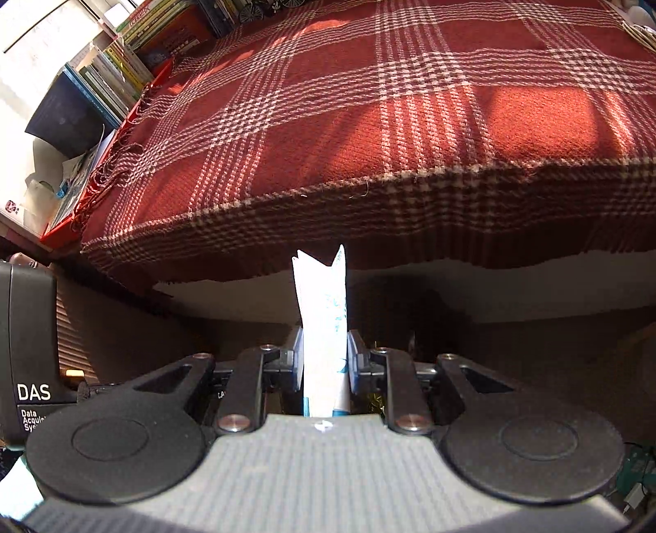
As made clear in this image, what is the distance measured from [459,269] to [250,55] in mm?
494

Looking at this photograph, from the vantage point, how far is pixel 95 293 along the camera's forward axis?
2.067 feet

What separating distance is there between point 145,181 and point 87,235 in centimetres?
14.3

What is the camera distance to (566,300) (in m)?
0.489

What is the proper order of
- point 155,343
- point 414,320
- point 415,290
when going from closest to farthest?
point 415,290
point 414,320
point 155,343

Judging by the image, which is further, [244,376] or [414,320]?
[414,320]

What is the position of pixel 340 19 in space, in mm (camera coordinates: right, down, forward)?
(27, -391, 381)

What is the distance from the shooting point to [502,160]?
183 mm

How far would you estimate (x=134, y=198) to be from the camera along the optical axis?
0.373 meters

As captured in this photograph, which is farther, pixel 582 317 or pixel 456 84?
pixel 582 317

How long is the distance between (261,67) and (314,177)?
28.4cm

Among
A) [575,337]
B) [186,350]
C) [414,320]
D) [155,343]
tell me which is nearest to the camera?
[414,320]

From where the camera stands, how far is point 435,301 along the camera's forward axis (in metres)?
0.436

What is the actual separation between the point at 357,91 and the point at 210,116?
0.735ft

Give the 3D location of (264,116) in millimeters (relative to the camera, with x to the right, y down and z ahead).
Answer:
(-68, -164, 315)

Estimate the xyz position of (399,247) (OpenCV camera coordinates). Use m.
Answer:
(0.074, -0.013, 0.297)

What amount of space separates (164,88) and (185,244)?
0.434 metres

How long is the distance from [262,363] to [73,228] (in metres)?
0.520

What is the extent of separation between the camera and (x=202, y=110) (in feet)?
1.320

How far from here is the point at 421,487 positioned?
0.038 metres

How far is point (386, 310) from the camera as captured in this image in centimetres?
51.2

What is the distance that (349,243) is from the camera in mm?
304

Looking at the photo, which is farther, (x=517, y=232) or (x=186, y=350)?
(x=186, y=350)
